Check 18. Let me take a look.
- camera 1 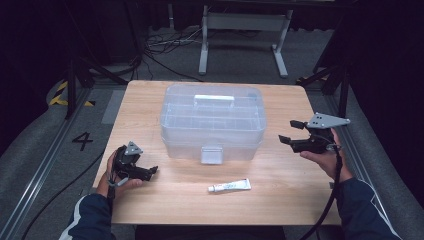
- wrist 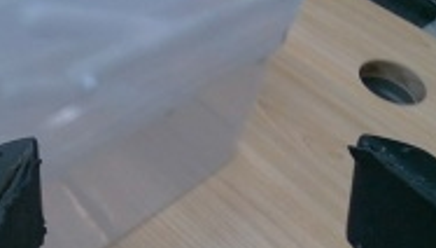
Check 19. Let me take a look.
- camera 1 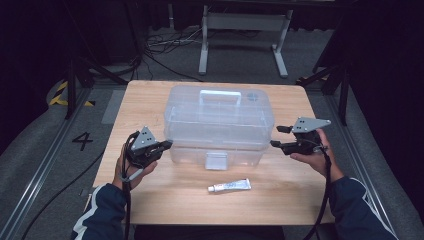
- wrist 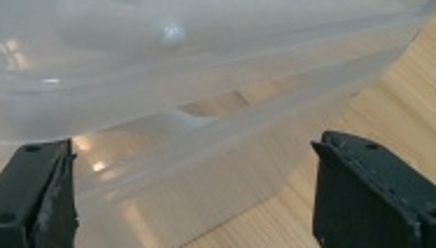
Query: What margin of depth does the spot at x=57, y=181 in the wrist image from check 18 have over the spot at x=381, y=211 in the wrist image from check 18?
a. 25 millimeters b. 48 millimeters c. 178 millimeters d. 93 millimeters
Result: d
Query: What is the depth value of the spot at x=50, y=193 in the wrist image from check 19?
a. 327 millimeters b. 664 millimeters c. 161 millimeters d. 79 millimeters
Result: d
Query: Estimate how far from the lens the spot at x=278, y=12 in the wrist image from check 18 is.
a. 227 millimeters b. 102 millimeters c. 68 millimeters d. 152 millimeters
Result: a
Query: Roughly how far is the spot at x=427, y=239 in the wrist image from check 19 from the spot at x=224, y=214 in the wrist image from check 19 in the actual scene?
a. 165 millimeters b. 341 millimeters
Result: a
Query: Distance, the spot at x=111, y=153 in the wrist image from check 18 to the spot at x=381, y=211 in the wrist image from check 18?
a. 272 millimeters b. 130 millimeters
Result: b
